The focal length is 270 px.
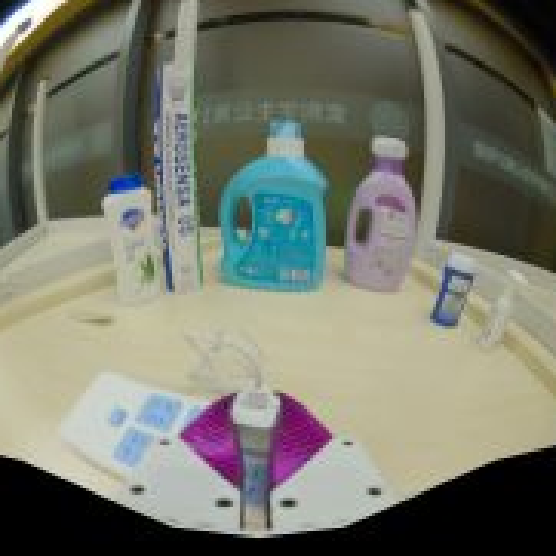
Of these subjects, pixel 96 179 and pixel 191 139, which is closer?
pixel 191 139

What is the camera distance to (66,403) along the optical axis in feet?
0.644

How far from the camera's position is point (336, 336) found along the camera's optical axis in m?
0.352

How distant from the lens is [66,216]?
91.5 cm

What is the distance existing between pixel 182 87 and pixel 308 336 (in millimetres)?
408

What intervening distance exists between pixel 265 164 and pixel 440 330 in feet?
1.247

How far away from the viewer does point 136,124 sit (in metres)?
0.714

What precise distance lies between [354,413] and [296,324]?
0.541 ft

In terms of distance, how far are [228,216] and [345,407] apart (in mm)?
347

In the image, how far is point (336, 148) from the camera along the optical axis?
0.693 metres

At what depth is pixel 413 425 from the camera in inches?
8.40

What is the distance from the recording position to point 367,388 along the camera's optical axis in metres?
0.265

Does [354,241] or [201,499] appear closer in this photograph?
[201,499]

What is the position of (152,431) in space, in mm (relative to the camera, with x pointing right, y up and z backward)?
(-97, -120, -168)

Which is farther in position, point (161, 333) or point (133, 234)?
point (133, 234)

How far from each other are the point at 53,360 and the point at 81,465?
17.8 cm

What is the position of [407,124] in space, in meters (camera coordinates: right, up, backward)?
(0.382, 0.450, -0.617)

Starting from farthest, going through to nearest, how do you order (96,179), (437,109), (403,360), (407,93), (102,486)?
(96,179), (407,93), (437,109), (403,360), (102,486)

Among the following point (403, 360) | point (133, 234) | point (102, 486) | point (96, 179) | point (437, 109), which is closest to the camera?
point (102, 486)

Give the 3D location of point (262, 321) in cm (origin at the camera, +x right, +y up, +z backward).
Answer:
(-2.1, -6.1, -37.9)

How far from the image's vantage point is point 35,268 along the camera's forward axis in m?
0.364

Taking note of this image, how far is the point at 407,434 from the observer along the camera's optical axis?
0.204 metres

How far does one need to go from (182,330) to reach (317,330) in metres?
0.186
